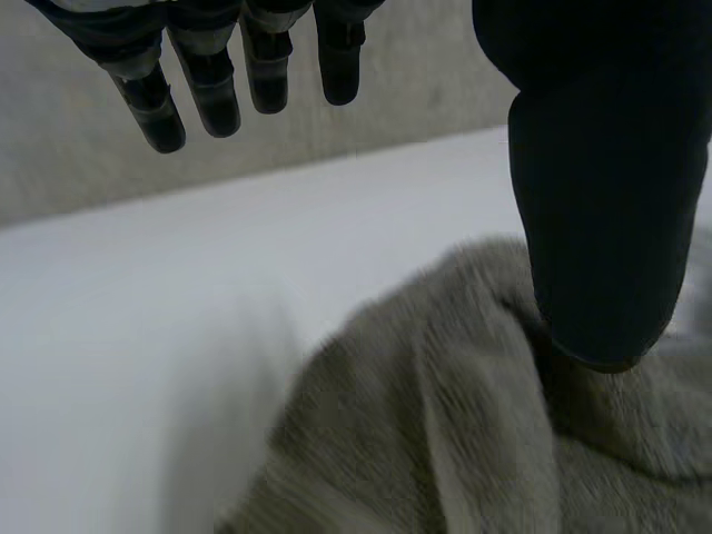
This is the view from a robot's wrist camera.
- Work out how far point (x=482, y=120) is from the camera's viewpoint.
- ~0.769 metres.
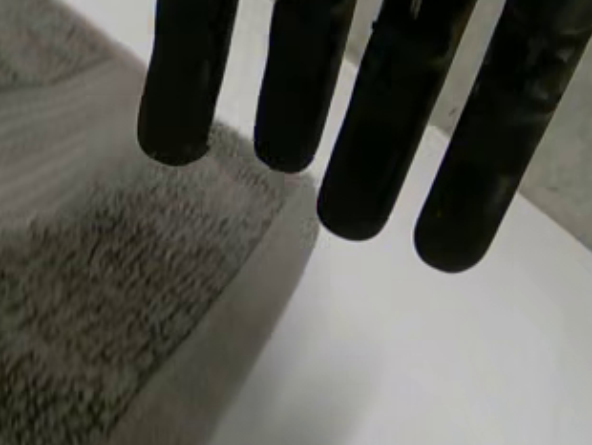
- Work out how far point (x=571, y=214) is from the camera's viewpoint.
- ~0.610 metres.
